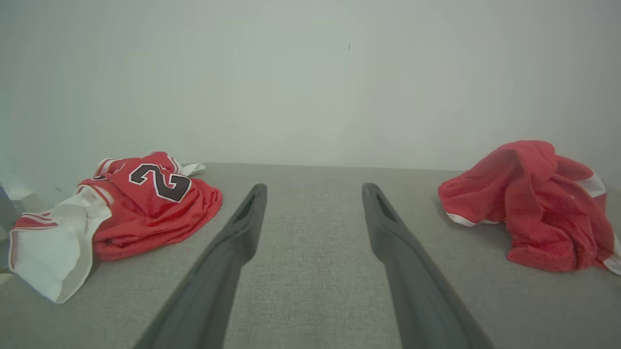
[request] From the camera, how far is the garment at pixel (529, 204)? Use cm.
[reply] 23.8 cm
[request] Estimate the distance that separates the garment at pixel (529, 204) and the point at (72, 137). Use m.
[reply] 1.005 m
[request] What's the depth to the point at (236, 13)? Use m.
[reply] 0.523 m
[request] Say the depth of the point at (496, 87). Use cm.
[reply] 58.5 cm
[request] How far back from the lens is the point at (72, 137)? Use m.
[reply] 0.638 m
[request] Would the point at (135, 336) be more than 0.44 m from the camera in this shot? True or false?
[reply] false
